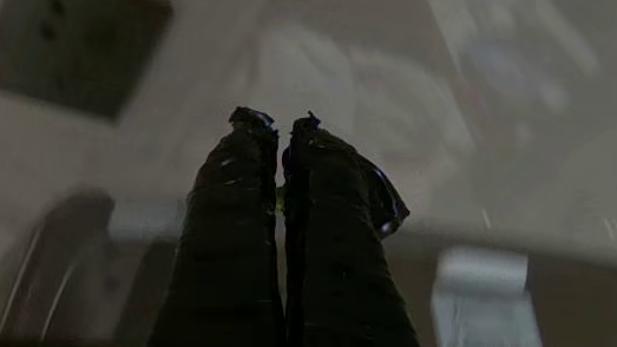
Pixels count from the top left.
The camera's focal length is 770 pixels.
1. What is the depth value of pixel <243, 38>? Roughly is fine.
384 millimeters.
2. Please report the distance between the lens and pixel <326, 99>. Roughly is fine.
431 millimeters.
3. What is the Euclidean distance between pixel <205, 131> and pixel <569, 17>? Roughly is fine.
203 millimeters.
